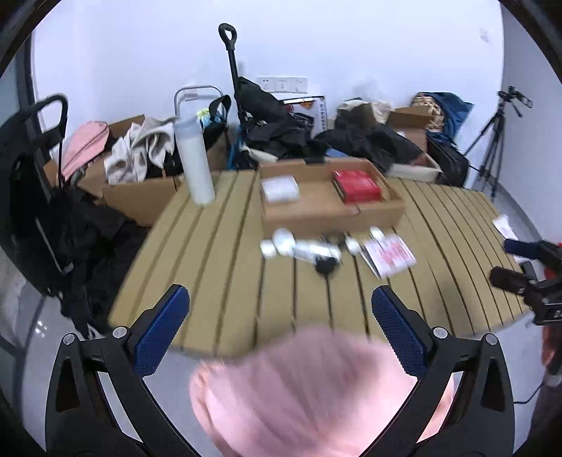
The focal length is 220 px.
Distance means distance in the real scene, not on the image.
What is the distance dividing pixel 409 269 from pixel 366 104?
70.3cm

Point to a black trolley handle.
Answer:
(228, 39)

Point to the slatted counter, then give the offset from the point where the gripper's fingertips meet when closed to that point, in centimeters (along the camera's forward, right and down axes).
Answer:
(218,246), offset (30.5, -12.7, 1.3)

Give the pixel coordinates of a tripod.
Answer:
(495, 142)

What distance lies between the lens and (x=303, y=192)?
56.2cm

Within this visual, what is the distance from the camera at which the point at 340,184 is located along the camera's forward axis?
52.7 cm

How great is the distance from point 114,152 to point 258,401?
972 mm

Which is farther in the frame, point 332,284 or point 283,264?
point 283,264

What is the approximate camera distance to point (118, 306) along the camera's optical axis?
0.32 m

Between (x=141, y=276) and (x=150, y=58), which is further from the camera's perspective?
(x=150, y=58)

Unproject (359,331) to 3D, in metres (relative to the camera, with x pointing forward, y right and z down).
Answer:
(0.297, 0.126, 0.171)

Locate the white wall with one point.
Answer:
(351,42)

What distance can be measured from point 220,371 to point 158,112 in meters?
1.29

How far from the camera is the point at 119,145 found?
674 mm

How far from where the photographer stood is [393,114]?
625 mm

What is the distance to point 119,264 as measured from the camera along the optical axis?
23.12 inches

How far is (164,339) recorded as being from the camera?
7.2 cm

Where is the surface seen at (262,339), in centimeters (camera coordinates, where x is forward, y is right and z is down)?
(29.5, -2.6, 17.7)

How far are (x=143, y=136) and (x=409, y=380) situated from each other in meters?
0.87

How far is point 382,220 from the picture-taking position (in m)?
0.43

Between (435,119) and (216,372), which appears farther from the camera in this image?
(435,119)
